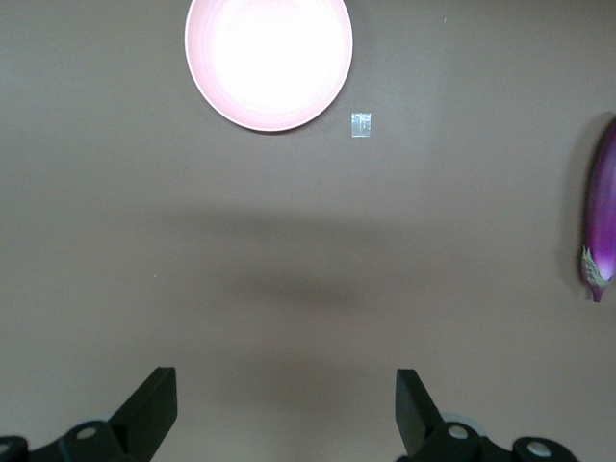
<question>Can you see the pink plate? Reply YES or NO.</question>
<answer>YES.</answer>
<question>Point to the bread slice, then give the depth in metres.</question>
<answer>This photo doesn't show any bread slice.</answer>
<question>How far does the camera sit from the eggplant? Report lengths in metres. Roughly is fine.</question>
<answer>Approx. 0.48 m.</answer>
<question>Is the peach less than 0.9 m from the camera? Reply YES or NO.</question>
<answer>I can't spot any peach.</answer>
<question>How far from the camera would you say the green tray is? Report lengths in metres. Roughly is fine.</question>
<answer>This photo doesn't show any green tray.</answer>
